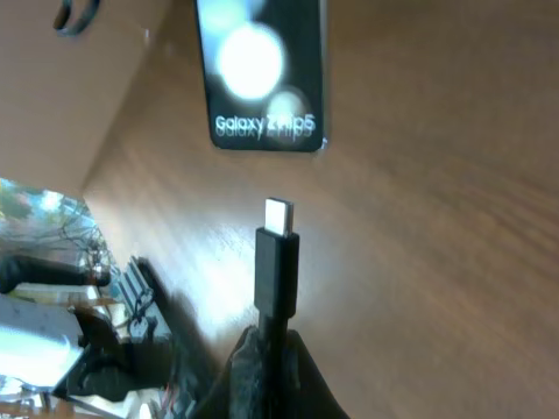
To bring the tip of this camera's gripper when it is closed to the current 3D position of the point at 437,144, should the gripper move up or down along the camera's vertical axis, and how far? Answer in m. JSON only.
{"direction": "up", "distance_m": 0.095}

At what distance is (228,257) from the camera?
19.55 inches

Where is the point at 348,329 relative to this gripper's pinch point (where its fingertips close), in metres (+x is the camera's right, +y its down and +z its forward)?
(0.068, 0.082, 0.270)

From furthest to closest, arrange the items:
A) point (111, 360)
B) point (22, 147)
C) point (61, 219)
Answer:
point (61, 219)
point (22, 147)
point (111, 360)

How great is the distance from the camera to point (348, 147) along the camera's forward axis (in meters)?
0.415

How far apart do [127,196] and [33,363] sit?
1.367ft

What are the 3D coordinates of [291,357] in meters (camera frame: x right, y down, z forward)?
(0.002, 0.030, 0.076)

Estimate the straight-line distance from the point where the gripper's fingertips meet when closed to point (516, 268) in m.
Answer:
0.265

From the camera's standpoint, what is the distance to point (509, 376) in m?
0.274

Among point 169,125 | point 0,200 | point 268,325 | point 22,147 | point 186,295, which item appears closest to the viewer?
point 268,325

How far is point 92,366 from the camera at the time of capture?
15.05 inches

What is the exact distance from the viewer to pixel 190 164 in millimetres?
606

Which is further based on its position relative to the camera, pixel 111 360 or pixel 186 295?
pixel 186 295

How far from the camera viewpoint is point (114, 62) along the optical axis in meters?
0.791

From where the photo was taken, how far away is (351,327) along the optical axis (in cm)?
36.4

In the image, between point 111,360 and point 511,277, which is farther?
point 111,360

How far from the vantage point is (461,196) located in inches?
12.83

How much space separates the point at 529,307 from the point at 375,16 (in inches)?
13.44

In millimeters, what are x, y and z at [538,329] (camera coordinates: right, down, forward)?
(186, 87, 270)

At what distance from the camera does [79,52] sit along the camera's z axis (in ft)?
2.463

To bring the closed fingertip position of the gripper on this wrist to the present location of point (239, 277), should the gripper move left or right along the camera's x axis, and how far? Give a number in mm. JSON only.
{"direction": "left", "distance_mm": 50}

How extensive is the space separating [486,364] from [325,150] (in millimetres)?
259

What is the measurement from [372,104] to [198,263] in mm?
314

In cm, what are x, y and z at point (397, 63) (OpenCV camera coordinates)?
(12.5, -15.5, 39.9)

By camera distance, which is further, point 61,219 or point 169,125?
point 61,219

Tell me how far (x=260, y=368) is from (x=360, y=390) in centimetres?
31.3

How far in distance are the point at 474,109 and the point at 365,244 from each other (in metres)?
0.158
